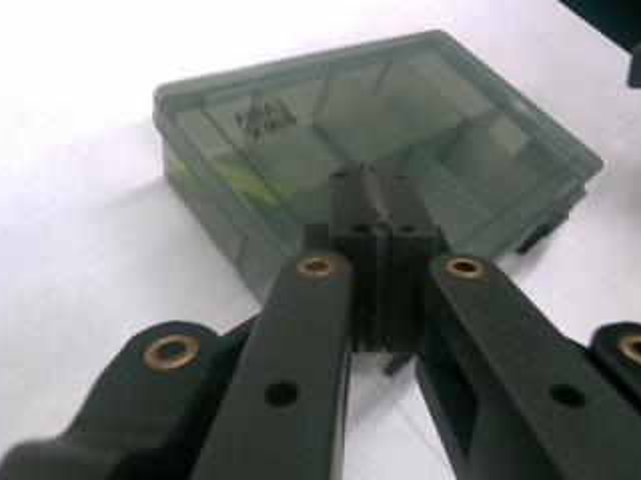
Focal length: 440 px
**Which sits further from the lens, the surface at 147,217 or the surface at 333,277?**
The surface at 147,217

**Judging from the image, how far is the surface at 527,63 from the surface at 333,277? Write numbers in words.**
Seventeen inches

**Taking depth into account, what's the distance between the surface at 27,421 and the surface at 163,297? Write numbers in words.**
Two inches

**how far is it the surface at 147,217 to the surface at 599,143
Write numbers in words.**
Fourteen inches

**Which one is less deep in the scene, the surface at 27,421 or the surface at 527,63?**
The surface at 27,421

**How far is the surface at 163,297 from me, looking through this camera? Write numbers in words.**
Seven inches

